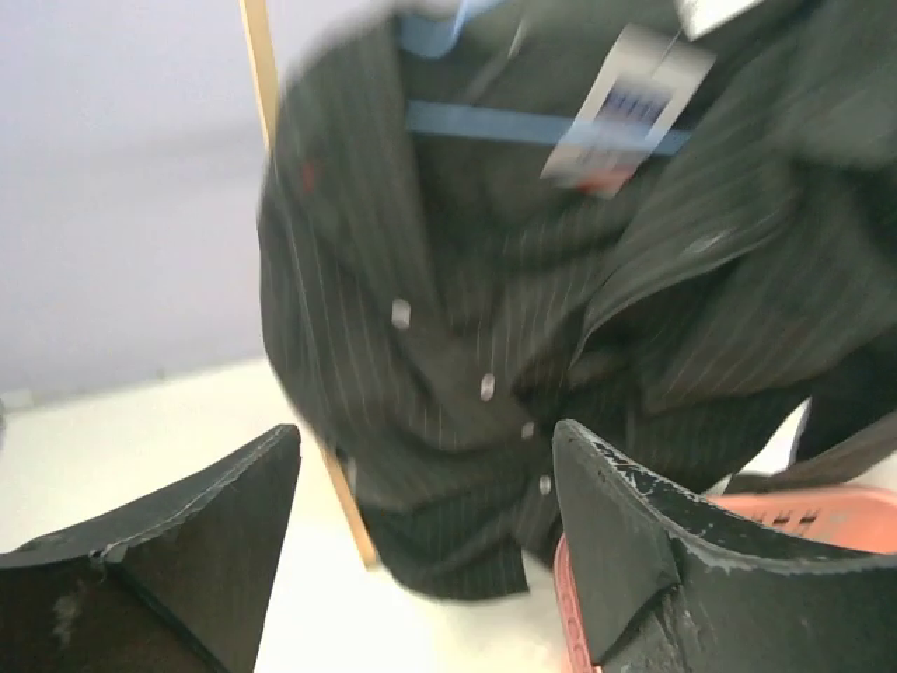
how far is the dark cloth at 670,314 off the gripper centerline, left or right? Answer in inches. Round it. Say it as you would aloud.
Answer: Right: five inches
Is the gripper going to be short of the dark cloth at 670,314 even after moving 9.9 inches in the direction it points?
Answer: No
